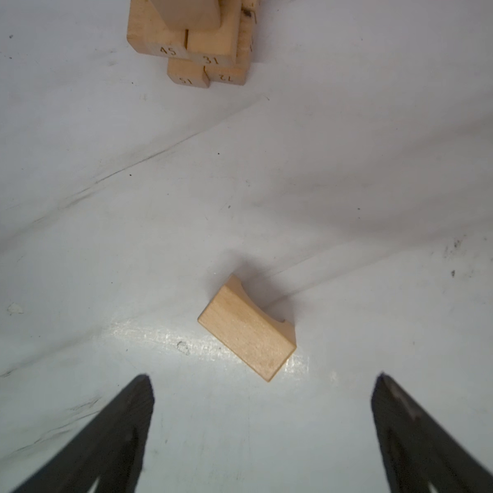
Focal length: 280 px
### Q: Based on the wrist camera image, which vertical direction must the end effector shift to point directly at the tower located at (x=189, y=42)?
up

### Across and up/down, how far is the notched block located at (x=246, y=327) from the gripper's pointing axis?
left by 0.7 cm, down by 3.9 cm

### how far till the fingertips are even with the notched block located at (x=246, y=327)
6.8 cm

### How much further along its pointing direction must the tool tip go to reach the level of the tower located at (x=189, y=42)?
11.5 cm

